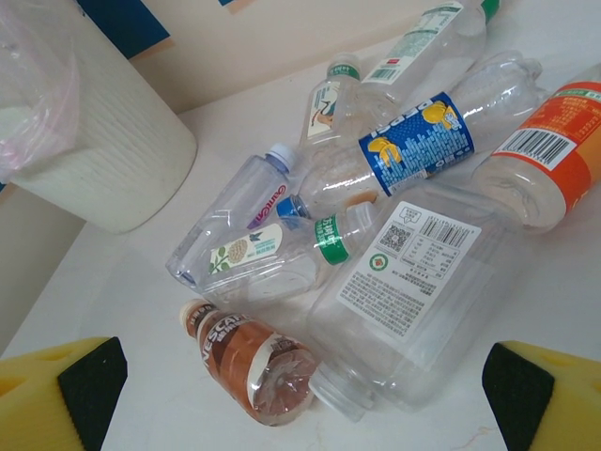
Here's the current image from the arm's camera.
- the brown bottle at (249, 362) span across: 51 millimetres
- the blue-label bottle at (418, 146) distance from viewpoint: 285 millimetres
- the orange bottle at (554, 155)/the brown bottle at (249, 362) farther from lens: The brown bottle
